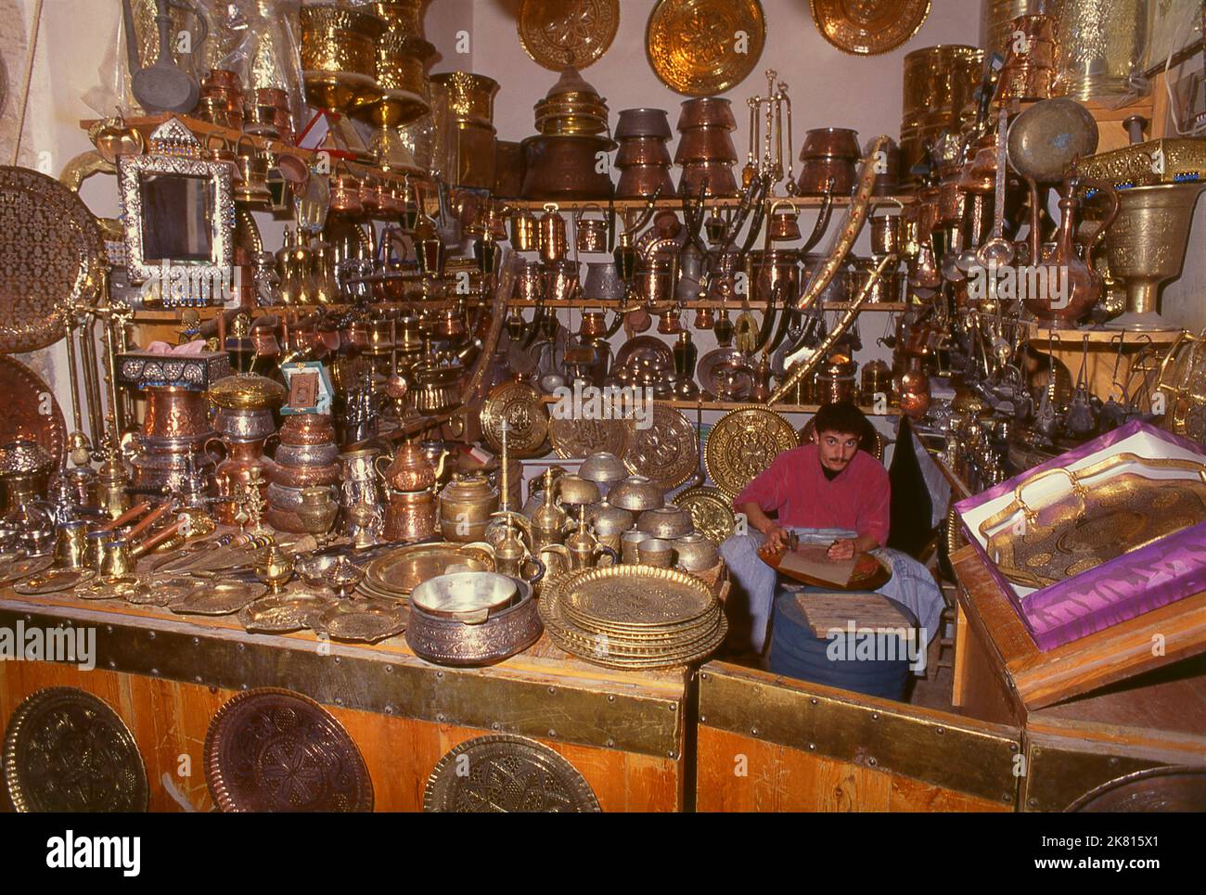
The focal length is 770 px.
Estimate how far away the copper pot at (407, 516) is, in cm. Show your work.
Opposite edges: (383, 516), (437, 516)
Actual span ≈ 16.9 cm
Span in pixels = 437 - 383 = 54 px
Depth = focal length * actual span / span in pixels = 770 * 16.9 / 54 = 241.0 cm
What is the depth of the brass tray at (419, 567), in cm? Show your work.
Opposite edges: (361, 587), (487, 544)
Actual span ≈ 37.4 cm
Span in pixels = sqrt((487 - 361)^2 + (587 - 544)^2) = 133 px
Depth = focal length * actual span / span in pixels = 770 * 37.4 / 133 = 216.5 cm
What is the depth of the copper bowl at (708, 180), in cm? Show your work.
Opposite edges: (678, 186), (738, 186)
Actual span ≈ 39.2 cm
Span in pixels = 738 - 678 = 60 px
Depth = focal length * actual span / span in pixels = 770 * 39.2 / 60 = 503.1 cm
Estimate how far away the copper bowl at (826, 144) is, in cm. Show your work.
Opposite edges: (800, 149), (861, 149)
Actual span ≈ 37.8 cm
Span in pixels = 861 - 800 = 61 px
Depth = focal length * actual span / span in pixels = 770 * 37.8 / 61 = 477.1 cm
